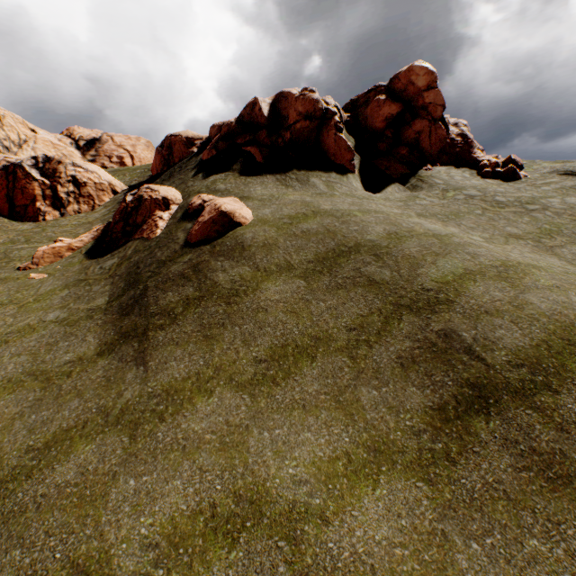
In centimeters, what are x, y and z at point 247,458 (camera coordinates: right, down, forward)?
(-90, 384, 648)

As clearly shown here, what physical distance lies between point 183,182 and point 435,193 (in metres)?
17.5

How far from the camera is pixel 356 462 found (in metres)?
6.40

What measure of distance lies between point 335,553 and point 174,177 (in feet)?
82.7

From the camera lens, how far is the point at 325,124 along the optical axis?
2005 cm

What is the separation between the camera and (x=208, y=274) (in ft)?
36.9

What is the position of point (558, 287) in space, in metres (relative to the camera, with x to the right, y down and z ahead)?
(8.78, -0.01, 9.35)

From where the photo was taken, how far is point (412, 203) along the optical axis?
1789cm

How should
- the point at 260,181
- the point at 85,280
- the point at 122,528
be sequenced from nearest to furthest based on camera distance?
the point at 122,528 → the point at 85,280 → the point at 260,181

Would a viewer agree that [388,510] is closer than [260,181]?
Yes

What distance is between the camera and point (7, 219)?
958 inches

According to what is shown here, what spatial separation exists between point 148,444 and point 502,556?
737 cm

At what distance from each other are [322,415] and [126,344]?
6868mm

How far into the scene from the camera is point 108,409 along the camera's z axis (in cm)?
782

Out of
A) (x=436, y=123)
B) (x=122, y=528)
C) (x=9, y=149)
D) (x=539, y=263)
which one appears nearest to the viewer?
(x=122, y=528)

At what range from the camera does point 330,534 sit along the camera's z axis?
17.5 ft

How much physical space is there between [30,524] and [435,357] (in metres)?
9.95

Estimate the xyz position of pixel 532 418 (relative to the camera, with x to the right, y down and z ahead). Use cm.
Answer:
(548, 292, 646)

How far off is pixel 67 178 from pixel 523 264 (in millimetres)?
34042

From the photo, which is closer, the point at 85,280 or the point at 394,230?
the point at 394,230

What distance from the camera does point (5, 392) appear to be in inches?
356

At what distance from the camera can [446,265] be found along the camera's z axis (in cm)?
1048

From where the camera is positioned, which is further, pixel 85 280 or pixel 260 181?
pixel 260 181
